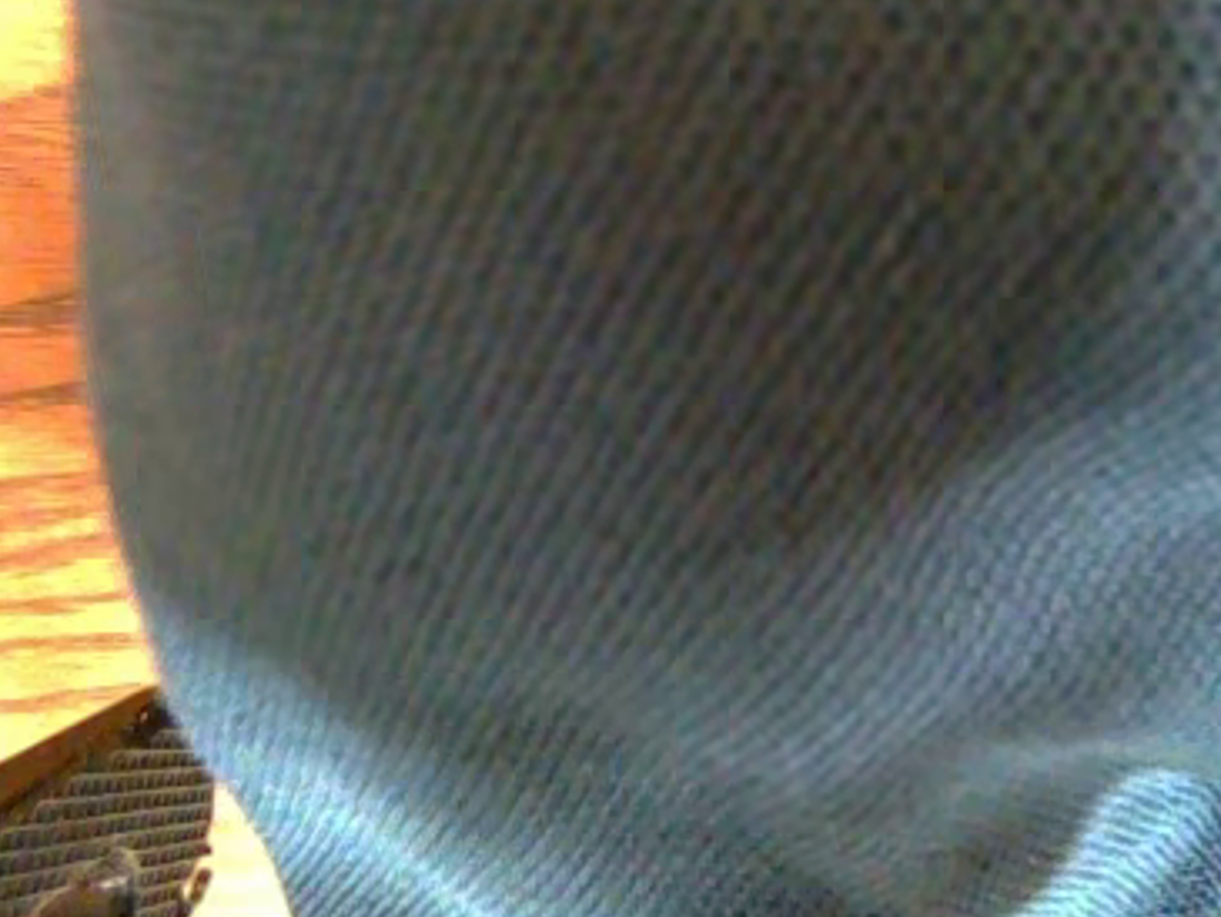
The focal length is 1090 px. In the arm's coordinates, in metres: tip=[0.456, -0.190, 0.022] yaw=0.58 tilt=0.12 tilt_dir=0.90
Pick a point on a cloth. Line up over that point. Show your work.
Cloth: at (941, 249)
Spot straight below the gripper: (724, 752)
Error right in the picture ~ 0.011 m
Error up in the picture ~ 0.050 m
Picture right, in the arm's axes = (cos(yaw), sin(yaw)) = (cos(0.58), sin(0.58)) = (0.836, 0.548)
Picture up, in the arm's axes = (-sin(yaw), cos(yaw)) = (-0.548, 0.836)
Move = error right * picture right + error up * picture up = 0.011 * (0.836, 0.548) + 0.050 * (-0.548, 0.836) = (-0.018, 0.048) m
Target = tip + move = (0.456, -0.190) + (-0.018, 0.048) = (0.438, -0.142) m
Length of the move = sqrt((-0.018)**2 + 0.048**2) = 0.051 m
Lined up already (within 0.02 m)? 0.051 >= 0.02, so no
